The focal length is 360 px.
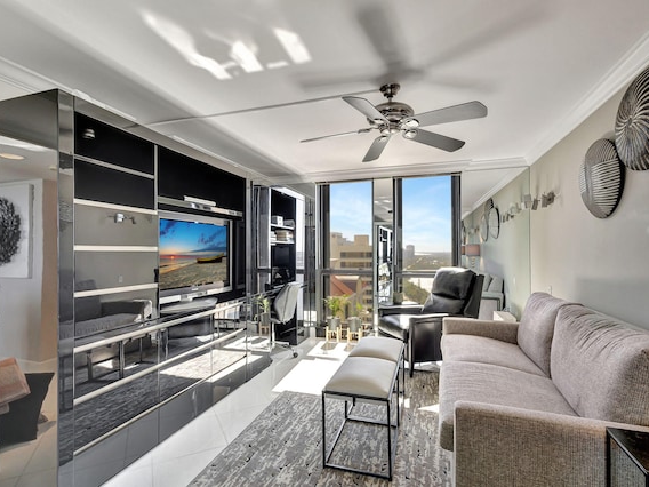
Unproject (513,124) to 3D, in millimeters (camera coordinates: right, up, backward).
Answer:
(1676, 1061, -3279)

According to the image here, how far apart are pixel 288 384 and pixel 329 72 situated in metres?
2.68

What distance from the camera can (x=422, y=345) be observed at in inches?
146

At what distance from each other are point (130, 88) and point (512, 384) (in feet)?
9.94

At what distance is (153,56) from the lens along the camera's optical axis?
6.75 ft

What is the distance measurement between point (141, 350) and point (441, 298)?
3.17 metres

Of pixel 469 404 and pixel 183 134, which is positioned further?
pixel 183 134

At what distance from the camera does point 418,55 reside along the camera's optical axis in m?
2.08

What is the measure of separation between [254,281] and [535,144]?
11.0 feet

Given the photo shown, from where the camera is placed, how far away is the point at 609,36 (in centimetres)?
194

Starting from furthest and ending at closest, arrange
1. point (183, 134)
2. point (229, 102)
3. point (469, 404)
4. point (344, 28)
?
1. point (183, 134)
2. point (229, 102)
3. point (344, 28)
4. point (469, 404)

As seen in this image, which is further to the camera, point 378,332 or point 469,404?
point 378,332

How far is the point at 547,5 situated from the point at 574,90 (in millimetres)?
1178

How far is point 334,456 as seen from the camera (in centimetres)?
224

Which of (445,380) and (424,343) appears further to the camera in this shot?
(424,343)

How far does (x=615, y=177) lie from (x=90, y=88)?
135 inches

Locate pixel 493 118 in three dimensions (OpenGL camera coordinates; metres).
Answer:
(1.43, 1.06, -3.13)

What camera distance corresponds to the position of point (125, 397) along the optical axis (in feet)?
7.97

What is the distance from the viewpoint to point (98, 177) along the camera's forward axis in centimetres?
227

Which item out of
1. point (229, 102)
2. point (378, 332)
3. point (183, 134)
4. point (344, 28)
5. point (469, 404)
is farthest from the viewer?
point (378, 332)

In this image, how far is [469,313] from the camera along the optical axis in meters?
3.94

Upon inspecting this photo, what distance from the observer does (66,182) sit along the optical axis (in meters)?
1.70

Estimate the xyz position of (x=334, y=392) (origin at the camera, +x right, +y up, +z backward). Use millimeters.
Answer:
(55, -872, -2131)
